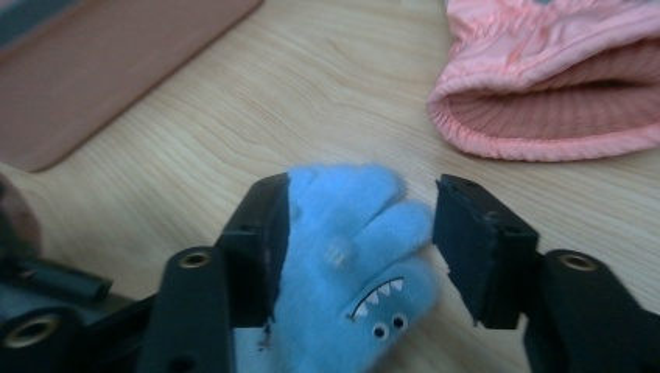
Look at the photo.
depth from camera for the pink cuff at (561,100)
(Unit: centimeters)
13.6 centimeters
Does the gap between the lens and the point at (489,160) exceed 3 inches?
Yes
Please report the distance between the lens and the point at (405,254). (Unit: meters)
0.133 meters
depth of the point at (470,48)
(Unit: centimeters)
14.7 centimeters
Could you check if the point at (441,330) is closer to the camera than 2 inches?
No
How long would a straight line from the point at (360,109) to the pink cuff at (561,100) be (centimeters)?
9.9 centimeters
